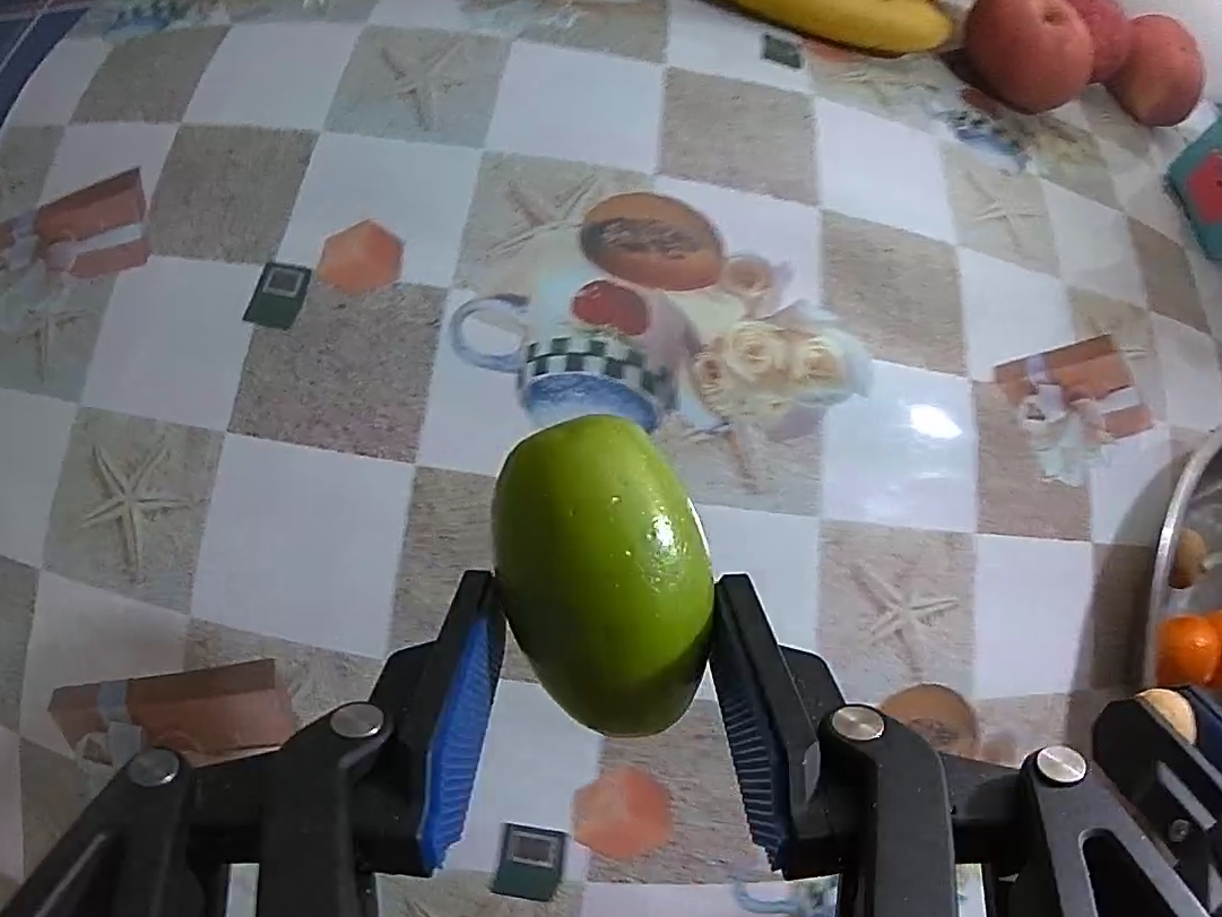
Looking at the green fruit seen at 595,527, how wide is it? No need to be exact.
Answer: Roughly 34 mm.
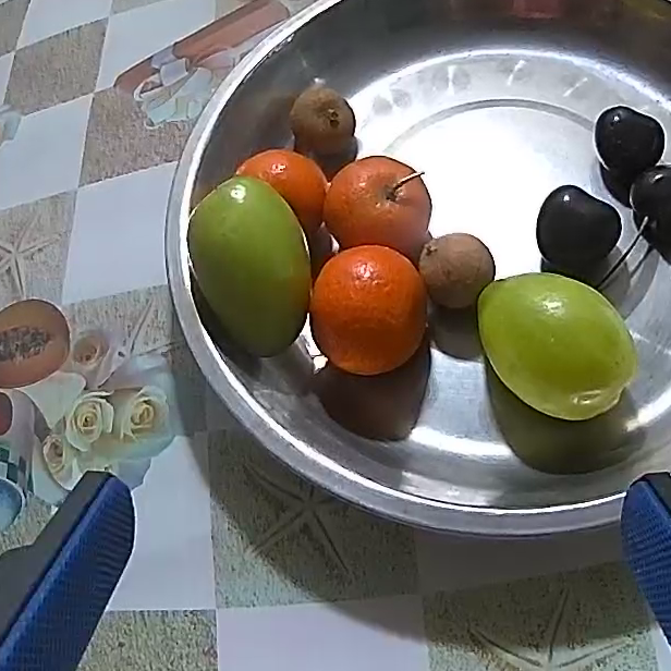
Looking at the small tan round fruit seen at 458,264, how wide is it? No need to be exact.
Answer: Roughly 23 mm.
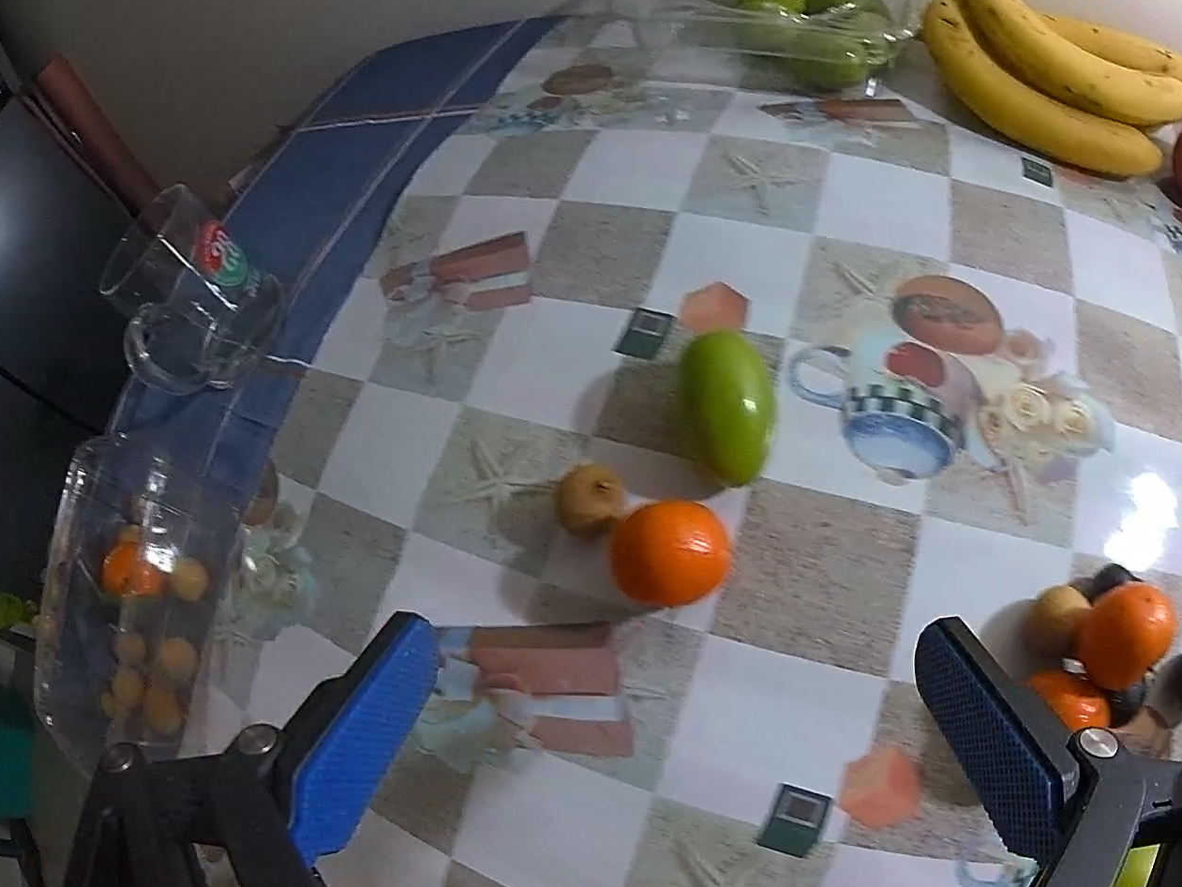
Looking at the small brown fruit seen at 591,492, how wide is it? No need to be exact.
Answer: Roughly 24 mm.
